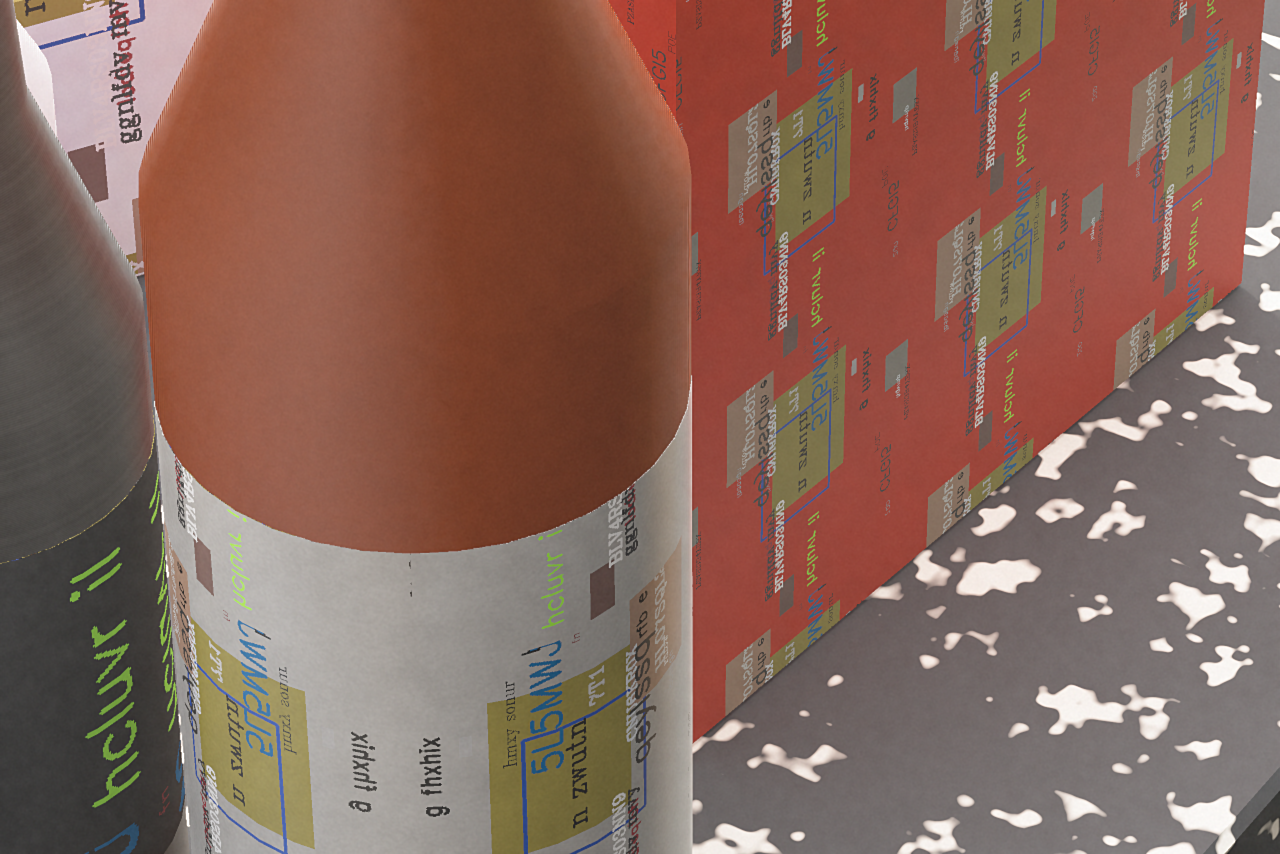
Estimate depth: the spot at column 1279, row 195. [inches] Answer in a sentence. The range from the camera to the spot at column 1279, row 195 is 40.9 inches.
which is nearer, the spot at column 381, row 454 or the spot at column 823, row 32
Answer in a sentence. Comparing the spot at column 381, row 454 with the spot at column 823, row 32, the nearer to the camera is the spot at column 381, row 454.
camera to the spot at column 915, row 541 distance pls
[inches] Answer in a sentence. The scene depth at the spot at column 915, row 541 is 37.5 inches.
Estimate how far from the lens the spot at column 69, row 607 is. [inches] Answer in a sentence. Measured from the camera, the spot at column 69, row 607 is 31.2 inches away.
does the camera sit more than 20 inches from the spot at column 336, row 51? Yes.
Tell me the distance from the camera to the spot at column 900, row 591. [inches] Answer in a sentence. In this image, the depth of the spot at column 900, row 591 is roughly 37.4 inches.
